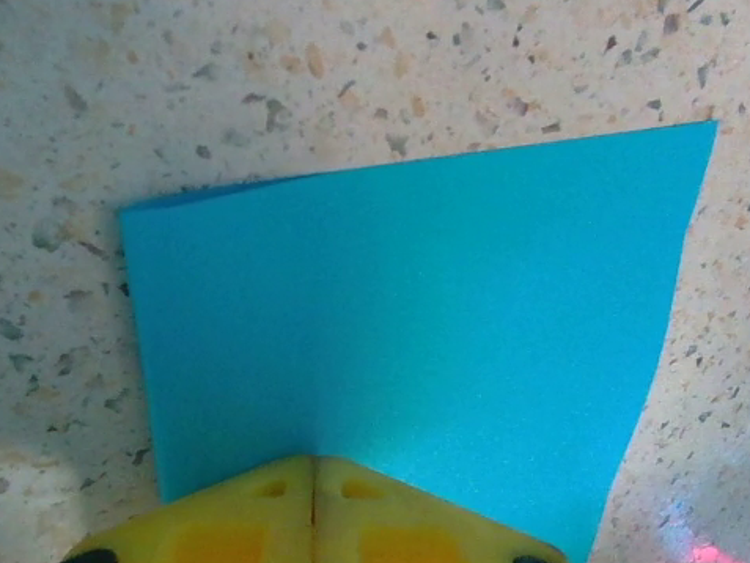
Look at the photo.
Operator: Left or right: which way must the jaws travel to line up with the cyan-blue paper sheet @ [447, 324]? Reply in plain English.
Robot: To line up with the cyan-blue paper sheet @ [447, 324], the gripper must shift right.
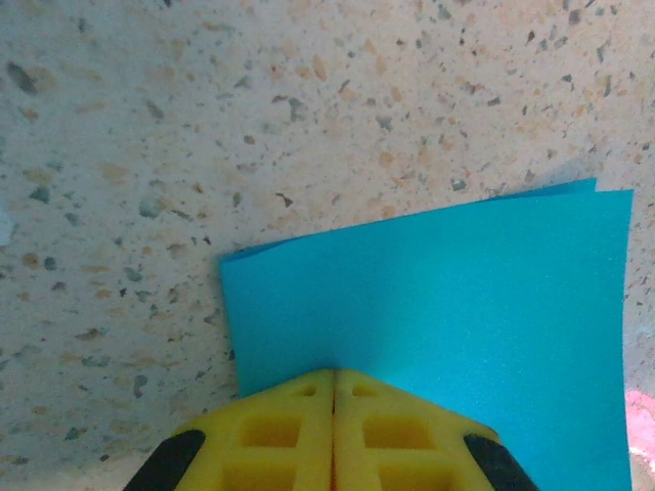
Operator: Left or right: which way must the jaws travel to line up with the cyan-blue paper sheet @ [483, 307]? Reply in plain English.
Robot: To line up with the cyan-blue paper sheet @ [483, 307], the gripper must shift right.
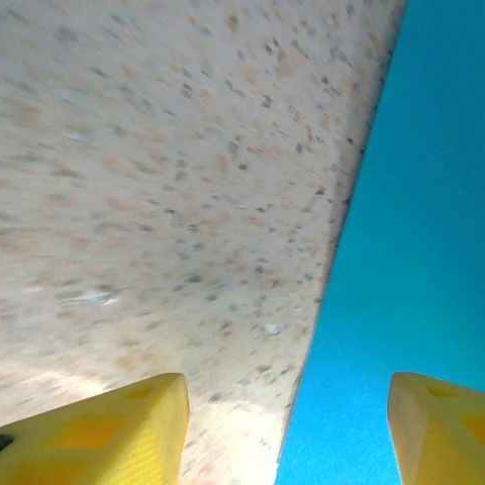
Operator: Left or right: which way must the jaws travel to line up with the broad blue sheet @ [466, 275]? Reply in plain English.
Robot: To line up with the broad blue sheet @ [466, 275], the gripper must shift right.
